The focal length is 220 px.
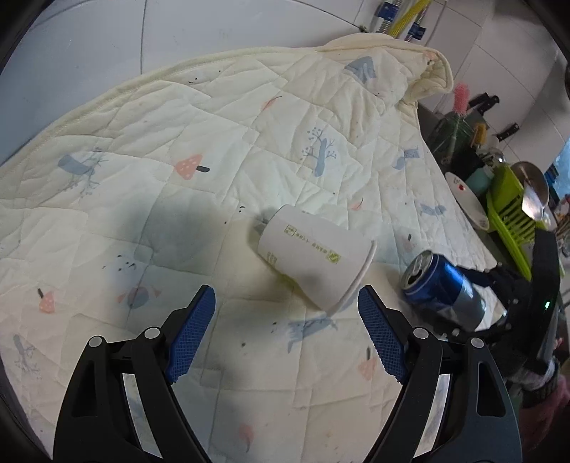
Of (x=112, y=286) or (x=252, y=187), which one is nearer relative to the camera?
(x=112, y=286)

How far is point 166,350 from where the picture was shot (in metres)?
0.064

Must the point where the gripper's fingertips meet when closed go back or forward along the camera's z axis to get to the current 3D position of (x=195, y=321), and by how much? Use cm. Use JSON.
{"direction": "back", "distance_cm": 4.4}

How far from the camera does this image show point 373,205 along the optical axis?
0.967 feet

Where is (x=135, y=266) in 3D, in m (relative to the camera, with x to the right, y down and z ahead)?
(-0.130, 0.032, 0.156)

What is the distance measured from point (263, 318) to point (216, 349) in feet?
0.157

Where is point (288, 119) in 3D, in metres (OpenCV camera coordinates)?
(0.002, -0.128, 0.230)

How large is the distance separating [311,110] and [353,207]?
0.135 metres

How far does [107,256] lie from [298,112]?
251mm

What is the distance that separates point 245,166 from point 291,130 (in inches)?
2.80

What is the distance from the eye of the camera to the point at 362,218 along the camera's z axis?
0.902 ft

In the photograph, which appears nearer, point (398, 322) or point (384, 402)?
point (398, 322)

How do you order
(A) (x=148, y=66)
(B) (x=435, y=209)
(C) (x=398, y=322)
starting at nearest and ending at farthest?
(C) (x=398, y=322)
(A) (x=148, y=66)
(B) (x=435, y=209)

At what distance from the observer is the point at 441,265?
182mm

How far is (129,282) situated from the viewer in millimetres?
148

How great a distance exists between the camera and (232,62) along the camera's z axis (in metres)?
0.165

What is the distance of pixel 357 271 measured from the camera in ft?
0.494

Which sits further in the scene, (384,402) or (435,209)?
(435,209)

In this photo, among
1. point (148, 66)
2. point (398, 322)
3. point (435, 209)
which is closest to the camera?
point (398, 322)

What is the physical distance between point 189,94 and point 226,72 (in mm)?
45

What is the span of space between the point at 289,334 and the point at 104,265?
174 millimetres

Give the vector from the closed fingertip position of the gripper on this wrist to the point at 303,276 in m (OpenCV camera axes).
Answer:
(0.013, -0.001, 0.030)

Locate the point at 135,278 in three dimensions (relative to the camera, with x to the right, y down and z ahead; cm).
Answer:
(-12.9, 4.1, 15.2)

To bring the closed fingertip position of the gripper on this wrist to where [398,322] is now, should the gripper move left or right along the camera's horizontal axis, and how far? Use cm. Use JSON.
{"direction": "right", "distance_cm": 4.7}

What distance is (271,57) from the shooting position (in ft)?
0.630

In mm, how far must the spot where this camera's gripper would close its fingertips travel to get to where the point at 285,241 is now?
44

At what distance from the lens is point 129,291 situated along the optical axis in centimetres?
14.6
